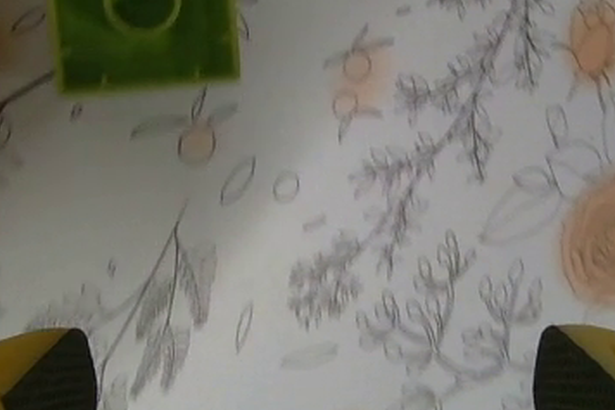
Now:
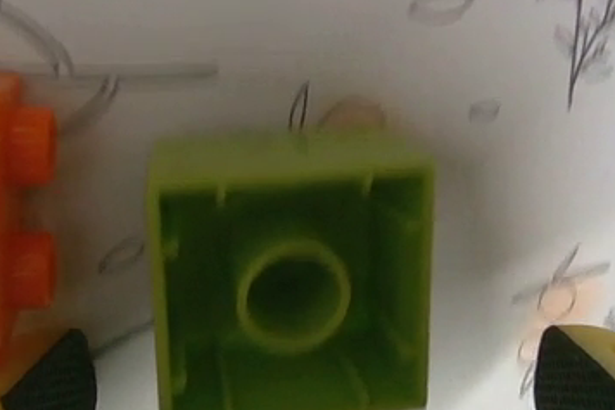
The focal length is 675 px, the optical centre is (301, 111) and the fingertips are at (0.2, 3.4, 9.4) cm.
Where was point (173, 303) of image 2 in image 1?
out of view
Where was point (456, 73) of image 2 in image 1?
out of view
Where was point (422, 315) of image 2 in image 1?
[230, 10]
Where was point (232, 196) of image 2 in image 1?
out of view
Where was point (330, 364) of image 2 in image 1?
[174, 59]
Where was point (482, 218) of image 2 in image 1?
[293, 0]
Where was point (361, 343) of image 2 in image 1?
[198, 51]
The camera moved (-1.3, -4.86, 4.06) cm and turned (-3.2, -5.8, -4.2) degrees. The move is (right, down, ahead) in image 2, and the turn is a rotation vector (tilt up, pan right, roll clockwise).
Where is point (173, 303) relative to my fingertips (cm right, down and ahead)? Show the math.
Match in image 1: out of view, so can't triangulate
Depth ~ 8.0 cm
Right of the camera = (x - centre x) * depth / focal length = (173 - 301) * 8.0 / 675 = -1.5 cm
Down from the camera = (y - centre y) * depth / focal length = (303 - 111) * 8.0 / 675 = 2.3 cm
From the fingertips = (right, down, depth) - fingertips = (-1.5, 2.3, 8.0) - (0.2, 3.4, 9.4) = (-1.7, -1.1, -1.4) cm
Between the fingers? maybe
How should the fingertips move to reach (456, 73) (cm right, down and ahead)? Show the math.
Match in image 1: out of view, so can't triangulate
Depth ~ 9.9 cm
Right of the camera = (x - centre x) * depth / focal length = (456 - 301) * 9.9 / 675 = 2.3 cm
Down from the camera = (y - centre y) * depth / focal length = (73 - 111) * 9.9 / 675 = -0.6 cm
From the fingertips = (right, down, depth) - fingertips = (2.3, -0.6, 9.9) - (0.2, 3.4, 9.4) = (2.1, -4.0, 0.5) cm
Between the fingers? no
